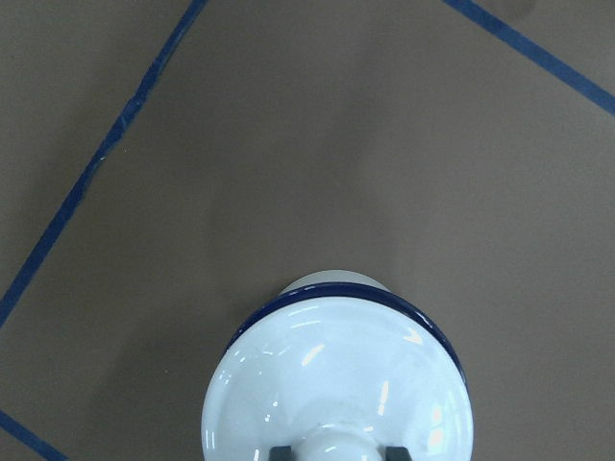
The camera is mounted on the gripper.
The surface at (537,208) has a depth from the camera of 27.8 cm.
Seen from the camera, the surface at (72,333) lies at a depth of 29.7 cm.
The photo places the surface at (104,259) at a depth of 29.3 cm.
